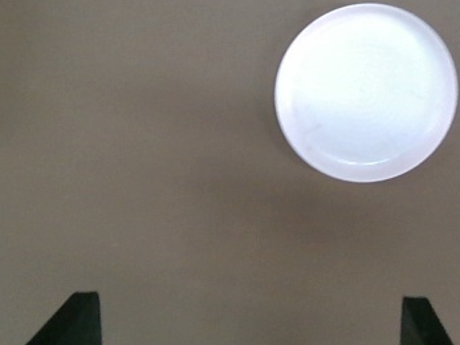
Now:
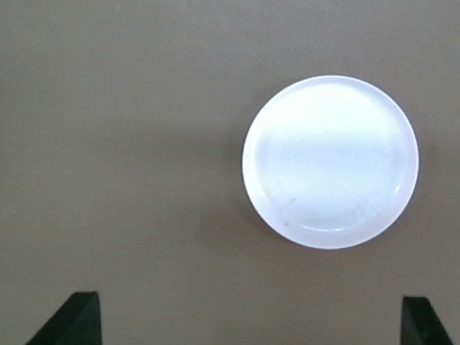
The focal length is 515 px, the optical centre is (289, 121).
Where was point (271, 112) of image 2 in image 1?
[315, 32]
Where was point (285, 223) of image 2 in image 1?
[308, 147]
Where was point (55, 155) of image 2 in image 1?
[91, 37]
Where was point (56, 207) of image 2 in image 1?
[84, 89]
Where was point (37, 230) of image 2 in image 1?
[62, 108]
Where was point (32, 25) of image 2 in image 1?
out of view
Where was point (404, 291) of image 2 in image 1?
[412, 237]
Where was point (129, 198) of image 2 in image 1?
[157, 93]
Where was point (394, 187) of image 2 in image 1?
[423, 132]
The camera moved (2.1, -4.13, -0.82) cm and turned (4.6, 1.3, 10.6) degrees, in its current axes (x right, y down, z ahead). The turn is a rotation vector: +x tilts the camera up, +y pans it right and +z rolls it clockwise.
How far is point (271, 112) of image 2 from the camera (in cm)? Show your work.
Match in image 1: (315, 32)
Lens distortion: small
With the camera's turn undone = (315, 32) rotated by (-4.6, -1.3, -10.6) degrees = (290, 72)
Shift in y = 72 - 112 = -40 px
Pixels from centre = 72 - 121 = -49 px
Depth = (focal length · move down - pixels from centre · move ahead) / shift = (515 · (-4.13) - (-49) · (-0.82)) / (-40) = (-2126.95 - 40.18) / (-40) = -2167.13 / (-40) = 54.2 cm
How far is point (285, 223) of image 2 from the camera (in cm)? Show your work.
Match in image 1: (308, 147)
Lens distortion: small
With the camera's turn undone = (308, 147) rotated by (-4.6, -1.3, -10.6) degrees = (305, 186)
Shift in y = 186 - 223 = -37 px
Pixels from centre = 186 - 121 = 65 px
Depth = (focal length · move down - pixels from centre · move ahead) / shift = (515 · (-4.13) - 65 · (-0.82)) / (-37) = (-2126.95 - (-53.3)) / (-37) = -2073.65 / (-37) = 56.0 cm
